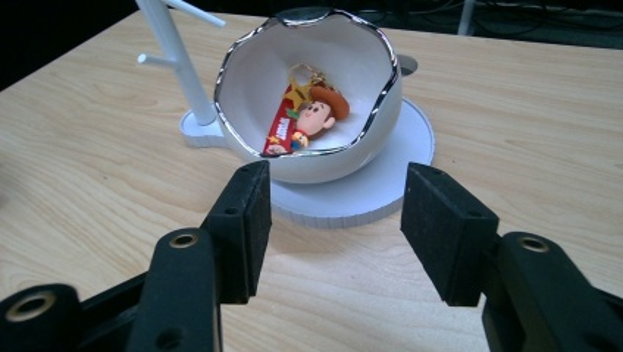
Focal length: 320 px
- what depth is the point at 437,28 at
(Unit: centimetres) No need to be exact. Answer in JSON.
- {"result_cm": 163}
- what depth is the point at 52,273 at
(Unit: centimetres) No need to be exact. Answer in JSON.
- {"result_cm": 26}
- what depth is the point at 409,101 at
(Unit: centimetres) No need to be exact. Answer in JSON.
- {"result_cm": 31}
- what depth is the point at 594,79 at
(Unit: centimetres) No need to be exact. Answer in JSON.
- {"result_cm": 31}
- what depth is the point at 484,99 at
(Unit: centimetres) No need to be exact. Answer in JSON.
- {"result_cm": 31}
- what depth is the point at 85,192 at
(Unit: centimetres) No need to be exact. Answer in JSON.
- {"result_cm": 31}
